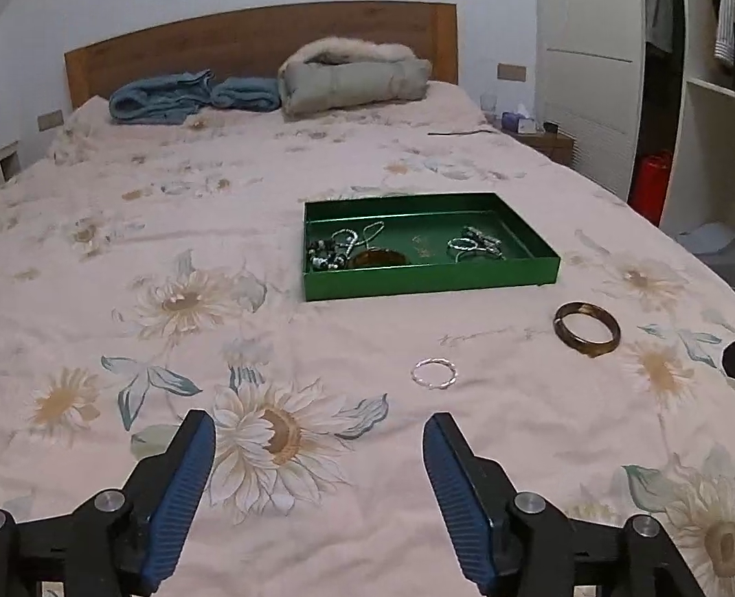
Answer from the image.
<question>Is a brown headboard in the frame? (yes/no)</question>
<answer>Yes.</answer>
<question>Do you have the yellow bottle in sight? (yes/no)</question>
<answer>No.</answer>
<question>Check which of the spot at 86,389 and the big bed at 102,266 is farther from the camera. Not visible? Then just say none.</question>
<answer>big bed at 102,266</answer>
